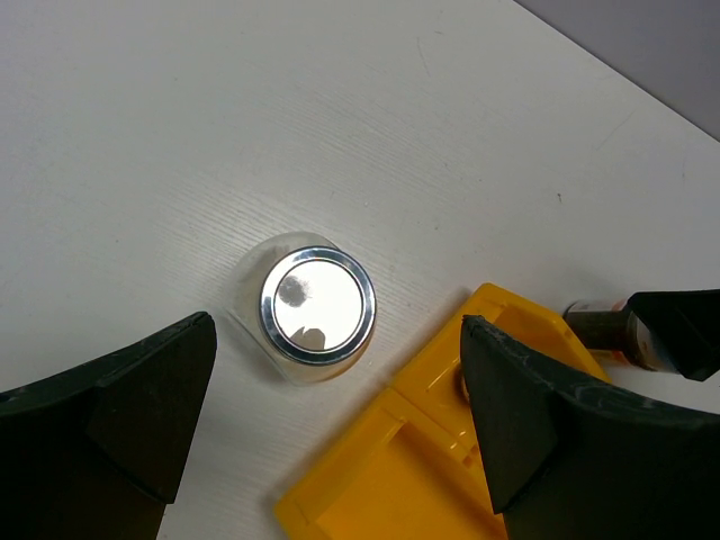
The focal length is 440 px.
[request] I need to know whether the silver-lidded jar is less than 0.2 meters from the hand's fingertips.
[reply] Yes.
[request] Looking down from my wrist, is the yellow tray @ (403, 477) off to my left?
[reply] No.
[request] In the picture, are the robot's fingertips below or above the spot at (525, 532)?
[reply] Above.
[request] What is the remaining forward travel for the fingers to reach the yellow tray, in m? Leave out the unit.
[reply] 0.016
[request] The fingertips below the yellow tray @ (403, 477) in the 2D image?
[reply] No.
